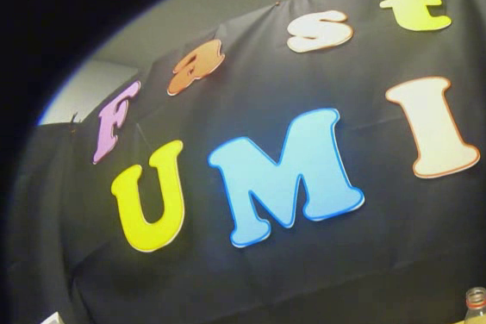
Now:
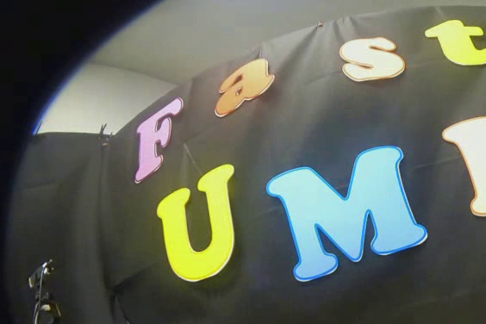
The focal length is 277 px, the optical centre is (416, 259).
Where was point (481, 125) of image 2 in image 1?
[428, 85]
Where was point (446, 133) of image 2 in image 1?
[390, 94]
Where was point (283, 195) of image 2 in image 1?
[221, 165]
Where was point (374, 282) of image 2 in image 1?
[307, 249]
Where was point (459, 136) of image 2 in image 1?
[403, 96]
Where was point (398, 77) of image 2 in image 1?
[344, 45]
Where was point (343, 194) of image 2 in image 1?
[276, 159]
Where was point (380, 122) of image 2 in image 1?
[321, 89]
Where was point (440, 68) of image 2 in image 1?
[391, 34]
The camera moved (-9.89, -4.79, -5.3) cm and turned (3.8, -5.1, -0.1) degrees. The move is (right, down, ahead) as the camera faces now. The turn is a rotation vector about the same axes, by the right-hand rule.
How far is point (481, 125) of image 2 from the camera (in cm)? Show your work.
Match in image 1: (428, 85)
Lens distortion: too large to triangulate
Depth ≈ 67.4 cm
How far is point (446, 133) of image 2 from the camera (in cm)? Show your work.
Match in image 1: (390, 94)
Lens distortion: too large to triangulate
Depth ≈ 67.2 cm
